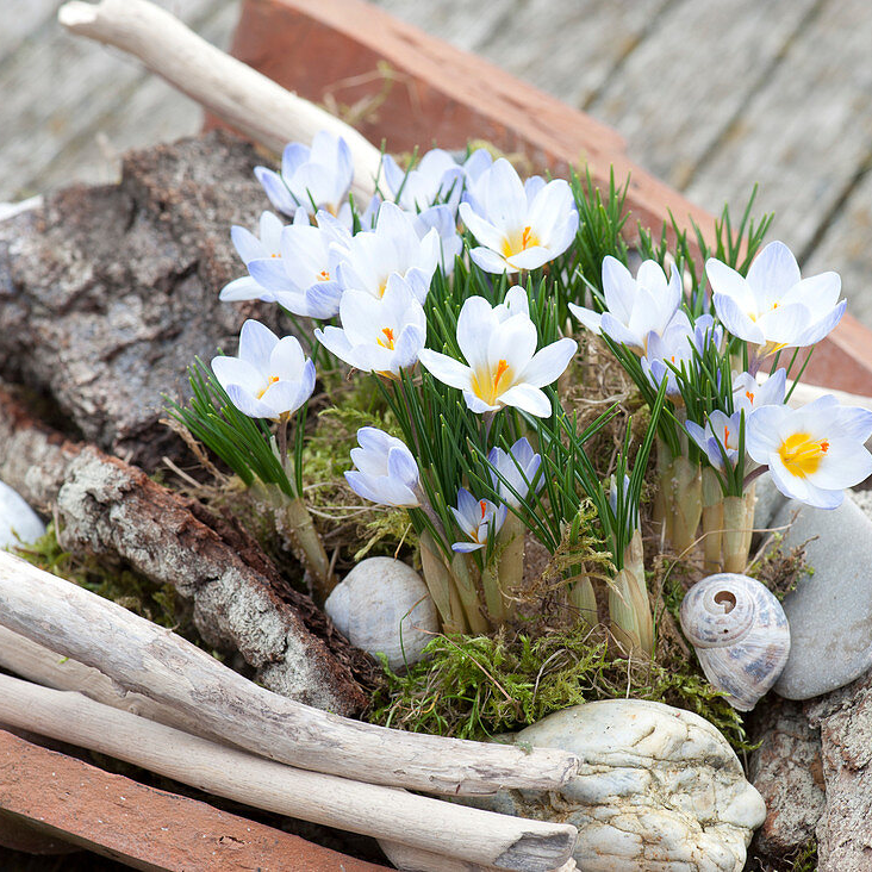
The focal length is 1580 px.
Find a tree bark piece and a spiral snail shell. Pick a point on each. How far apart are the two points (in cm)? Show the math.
Tree bark piece: pixel (159, 541), depth ≈ 46.0 cm
Spiral snail shell: pixel (736, 635), depth ≈ 44.5 cm
Offset in the image plane ≈ 16.8 cm
Depth offset = 46.0 - 44.5 = 1.5 cm
Total distance = √(offset in the image plane² + depth offset²) = √(16.8² + 1.5²) = 16.9 cm
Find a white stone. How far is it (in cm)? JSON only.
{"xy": [842, 598], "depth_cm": 46.2}
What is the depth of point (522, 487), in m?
0.42
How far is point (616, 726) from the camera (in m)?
0.43
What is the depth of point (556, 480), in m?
0.43
